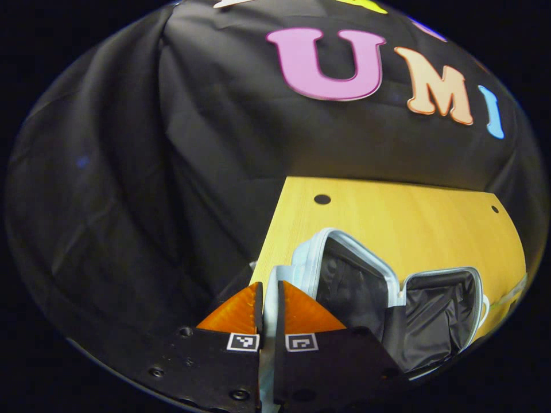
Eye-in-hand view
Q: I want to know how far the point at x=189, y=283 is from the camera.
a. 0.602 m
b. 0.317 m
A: a
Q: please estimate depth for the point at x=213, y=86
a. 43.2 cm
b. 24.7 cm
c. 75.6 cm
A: a
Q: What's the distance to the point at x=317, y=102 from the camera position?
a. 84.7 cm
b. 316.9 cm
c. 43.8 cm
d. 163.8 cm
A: c
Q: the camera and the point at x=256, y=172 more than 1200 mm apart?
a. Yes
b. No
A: b
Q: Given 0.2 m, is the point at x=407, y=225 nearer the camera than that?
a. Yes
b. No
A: b
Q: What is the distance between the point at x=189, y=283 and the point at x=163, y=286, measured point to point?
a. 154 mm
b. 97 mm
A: a
